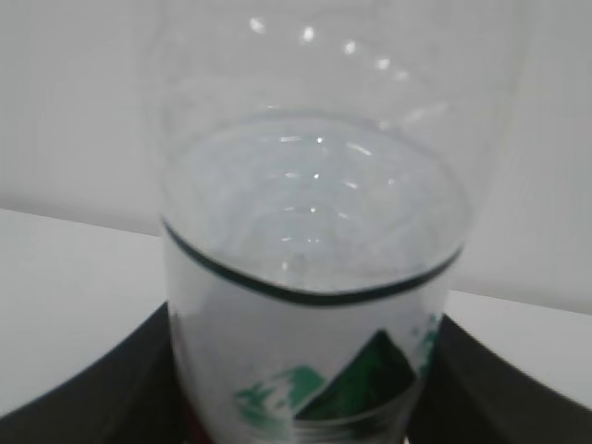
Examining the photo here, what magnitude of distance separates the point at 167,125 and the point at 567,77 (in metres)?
0.25

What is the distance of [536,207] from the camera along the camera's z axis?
30.6 centimetres

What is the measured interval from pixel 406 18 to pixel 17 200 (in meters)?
0.35

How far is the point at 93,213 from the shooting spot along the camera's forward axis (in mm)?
382

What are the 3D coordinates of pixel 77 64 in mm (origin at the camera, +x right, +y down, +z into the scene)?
(-154, -98, 319)

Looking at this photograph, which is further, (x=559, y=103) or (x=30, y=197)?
(x=30, y=197)

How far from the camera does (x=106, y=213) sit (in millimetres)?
380

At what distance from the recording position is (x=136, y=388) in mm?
67

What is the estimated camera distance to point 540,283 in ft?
1.09

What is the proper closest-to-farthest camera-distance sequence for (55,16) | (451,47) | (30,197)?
(451,47)
(55,16)
(30,197)

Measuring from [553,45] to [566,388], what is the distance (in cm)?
19.5

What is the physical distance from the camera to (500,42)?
26.3 centimetres

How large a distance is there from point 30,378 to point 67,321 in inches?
1.68

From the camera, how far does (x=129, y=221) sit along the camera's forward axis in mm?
379

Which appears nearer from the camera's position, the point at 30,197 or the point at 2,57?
the point at 2,57

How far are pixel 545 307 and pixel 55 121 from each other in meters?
0.38

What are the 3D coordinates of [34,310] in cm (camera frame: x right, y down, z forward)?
(-16.6, 6.6, 28.9)

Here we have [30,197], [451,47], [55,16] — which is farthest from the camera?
[30,197]

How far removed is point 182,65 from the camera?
301mm

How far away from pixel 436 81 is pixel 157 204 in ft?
0.74

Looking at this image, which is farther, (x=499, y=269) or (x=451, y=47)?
(x=499, y=269)

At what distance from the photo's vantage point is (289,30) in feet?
0.85

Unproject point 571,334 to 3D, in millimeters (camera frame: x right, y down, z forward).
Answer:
(179, 85, 300)
